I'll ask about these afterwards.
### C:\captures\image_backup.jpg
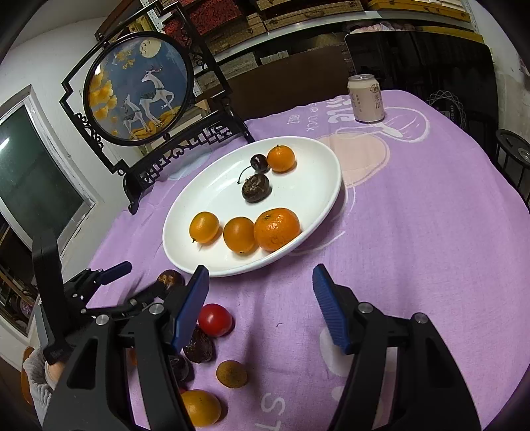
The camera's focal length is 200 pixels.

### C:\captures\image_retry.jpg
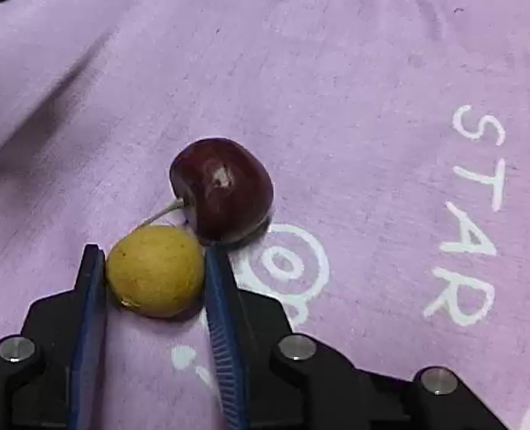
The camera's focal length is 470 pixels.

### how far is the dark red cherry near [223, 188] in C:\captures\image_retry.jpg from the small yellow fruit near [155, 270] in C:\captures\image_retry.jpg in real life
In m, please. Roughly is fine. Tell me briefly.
Looks like 0.03 m.

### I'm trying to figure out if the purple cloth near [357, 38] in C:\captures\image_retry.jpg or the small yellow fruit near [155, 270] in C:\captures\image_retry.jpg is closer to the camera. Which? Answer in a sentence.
The nearer one is the small yellow fruit.

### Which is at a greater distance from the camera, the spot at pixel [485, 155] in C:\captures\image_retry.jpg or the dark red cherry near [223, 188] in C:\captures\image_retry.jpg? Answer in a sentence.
The spot at pixel [485, 155] in C:\captures\image_retry.jpg, it's more distant.

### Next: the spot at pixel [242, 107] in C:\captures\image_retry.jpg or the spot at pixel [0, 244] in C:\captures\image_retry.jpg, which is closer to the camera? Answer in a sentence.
Pretty sure it's the spot at pixel [0, 244] in C:\captures\image_retry.jpg.

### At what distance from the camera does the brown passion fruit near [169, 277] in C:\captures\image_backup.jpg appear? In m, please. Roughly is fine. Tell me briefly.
About 0.22 m.

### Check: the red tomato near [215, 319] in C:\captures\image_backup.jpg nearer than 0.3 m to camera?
Yes

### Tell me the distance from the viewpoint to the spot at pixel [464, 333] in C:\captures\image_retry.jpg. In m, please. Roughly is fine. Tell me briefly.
Maybe 0.12 m.

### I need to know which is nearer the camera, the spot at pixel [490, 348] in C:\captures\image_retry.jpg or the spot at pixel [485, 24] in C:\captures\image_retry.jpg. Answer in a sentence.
The spot at pixel [490, 348] in C:\captures\image_retry.jpg is closer to the camera.

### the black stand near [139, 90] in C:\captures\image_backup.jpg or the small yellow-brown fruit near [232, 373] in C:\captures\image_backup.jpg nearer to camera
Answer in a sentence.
The small yellow-brown fruit is closer to the camera.

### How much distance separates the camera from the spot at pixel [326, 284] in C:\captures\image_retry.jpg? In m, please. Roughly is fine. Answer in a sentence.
It's about 0.13 m away.

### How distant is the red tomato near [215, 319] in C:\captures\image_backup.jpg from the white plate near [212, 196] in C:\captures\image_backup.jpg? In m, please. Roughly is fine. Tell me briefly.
Straight line: 0.22 m.

